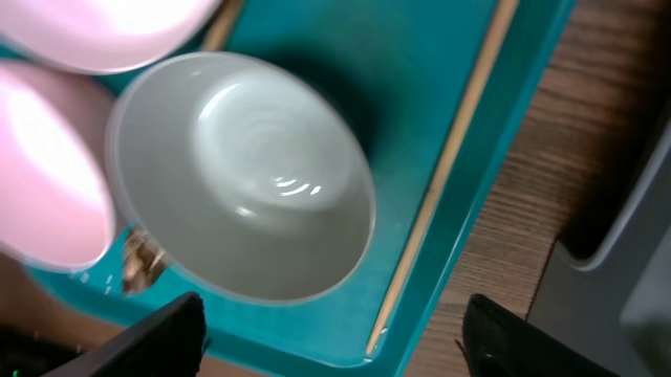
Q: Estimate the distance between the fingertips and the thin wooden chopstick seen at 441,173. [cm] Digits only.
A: 9.8
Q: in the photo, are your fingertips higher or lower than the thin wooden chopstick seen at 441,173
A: lower
